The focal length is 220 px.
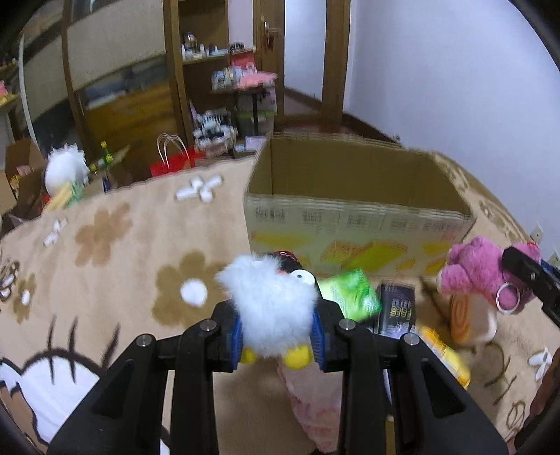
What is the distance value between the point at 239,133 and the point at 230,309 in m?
1.570

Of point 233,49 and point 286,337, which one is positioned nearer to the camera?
point 286,337

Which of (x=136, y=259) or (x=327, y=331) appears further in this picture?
(x=136, y=259)

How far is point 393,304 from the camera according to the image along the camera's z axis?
0.645 ft

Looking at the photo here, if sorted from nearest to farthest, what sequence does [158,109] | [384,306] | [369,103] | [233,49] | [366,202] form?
[384,306] → [366,202] → [158,109] → [233,49] → [369,103]

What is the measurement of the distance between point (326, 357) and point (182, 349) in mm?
50

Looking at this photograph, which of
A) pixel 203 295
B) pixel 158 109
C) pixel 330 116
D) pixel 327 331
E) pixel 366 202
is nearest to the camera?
pixel 327 331

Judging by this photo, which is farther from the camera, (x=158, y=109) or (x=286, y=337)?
(x=158, y=109)

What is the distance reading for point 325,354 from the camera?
67 millimetres

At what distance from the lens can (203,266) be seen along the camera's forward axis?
26.1cm

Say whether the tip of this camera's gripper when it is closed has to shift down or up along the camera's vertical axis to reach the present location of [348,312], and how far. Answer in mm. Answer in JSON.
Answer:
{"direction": "down", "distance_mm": 45}

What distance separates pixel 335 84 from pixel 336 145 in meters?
2.035

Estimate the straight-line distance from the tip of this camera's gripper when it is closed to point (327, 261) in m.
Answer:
0.108

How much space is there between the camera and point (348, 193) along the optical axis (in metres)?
0.322

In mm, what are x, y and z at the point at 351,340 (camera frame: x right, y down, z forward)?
(27, 41, 68)

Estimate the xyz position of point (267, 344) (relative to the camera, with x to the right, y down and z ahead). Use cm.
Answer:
(-0.4, 4.9, 8.2)

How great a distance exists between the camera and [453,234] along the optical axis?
0.175 meters

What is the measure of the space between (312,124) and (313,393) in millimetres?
2190

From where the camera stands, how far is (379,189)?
1.011ft

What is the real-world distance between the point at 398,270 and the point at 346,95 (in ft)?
7.490

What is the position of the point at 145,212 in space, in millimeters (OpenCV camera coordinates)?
(-236, -28, 335)

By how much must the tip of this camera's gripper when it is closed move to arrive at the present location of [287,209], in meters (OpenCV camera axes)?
(0.008, -0.050, 0.044)

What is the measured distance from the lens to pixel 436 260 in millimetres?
209

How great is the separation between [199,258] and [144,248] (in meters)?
0.099

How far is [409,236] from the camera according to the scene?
184 millimetres

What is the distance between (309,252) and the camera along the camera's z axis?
8.47 inches

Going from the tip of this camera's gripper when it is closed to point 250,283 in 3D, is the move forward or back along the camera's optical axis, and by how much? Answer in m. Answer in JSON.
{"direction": "back", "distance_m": 0.044}
